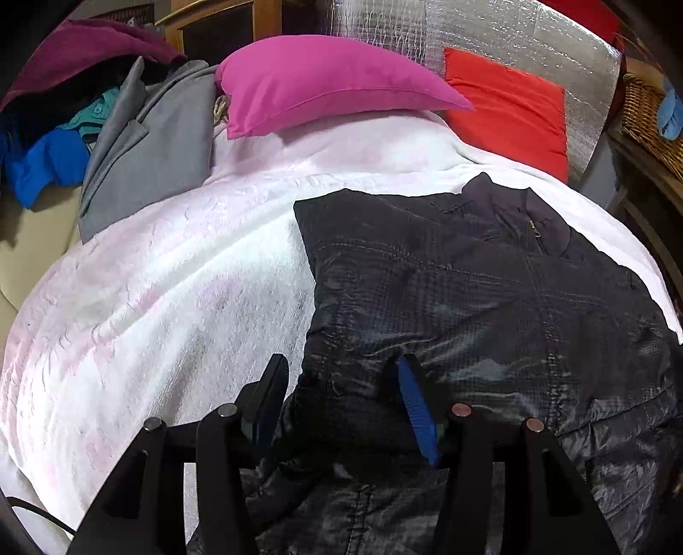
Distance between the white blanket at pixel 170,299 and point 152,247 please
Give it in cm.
10.5
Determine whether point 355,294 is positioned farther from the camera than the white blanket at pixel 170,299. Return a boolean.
false
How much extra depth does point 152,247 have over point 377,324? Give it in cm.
11.2
